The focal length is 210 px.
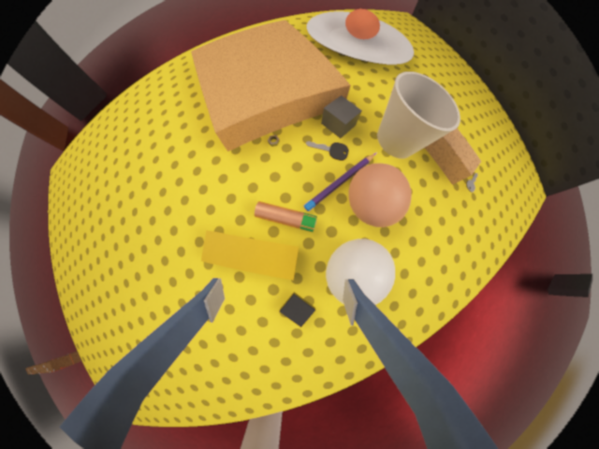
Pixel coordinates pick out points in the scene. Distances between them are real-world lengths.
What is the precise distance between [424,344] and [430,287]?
3.135ft

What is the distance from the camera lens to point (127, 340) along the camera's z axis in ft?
0.662

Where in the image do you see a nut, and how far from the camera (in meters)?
[273,143], 0.236 meters

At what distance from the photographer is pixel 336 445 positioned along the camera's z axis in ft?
2.363

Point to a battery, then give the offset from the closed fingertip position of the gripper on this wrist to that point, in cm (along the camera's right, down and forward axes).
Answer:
(285,216), offset (-0.4, -4.7, 9.5)

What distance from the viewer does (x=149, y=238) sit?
0.225 meters

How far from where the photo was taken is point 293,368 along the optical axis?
205 mm

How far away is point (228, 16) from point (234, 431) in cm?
327.2

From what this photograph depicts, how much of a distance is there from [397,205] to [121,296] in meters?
0.371

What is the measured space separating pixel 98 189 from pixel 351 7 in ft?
8.273

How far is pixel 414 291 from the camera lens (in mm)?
218

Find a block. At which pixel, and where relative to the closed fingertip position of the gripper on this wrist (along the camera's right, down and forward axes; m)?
[298,310], offset (0.009, 0.050, 0.086)

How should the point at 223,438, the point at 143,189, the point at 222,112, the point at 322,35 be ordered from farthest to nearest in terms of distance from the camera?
1. the point at 223,438
2. the point at 322,35
3. the point at 143,189
4. the point at 222,112

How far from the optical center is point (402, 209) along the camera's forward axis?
174 mm

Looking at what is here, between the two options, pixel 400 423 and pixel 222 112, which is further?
pixel 400 423

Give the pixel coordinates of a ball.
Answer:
(361, 267)

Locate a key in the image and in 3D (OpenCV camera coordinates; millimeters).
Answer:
[333,150], at (42, -91, 239)

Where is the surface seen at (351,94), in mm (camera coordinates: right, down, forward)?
(76, -192, 257)

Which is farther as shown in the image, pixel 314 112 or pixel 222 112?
pixel 314 112

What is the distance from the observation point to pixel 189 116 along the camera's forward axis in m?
0.251

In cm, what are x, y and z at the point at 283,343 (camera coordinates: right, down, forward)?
(-1.9, 13.6, 20.9)

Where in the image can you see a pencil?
(337,183)

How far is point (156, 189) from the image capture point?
0.234 meters
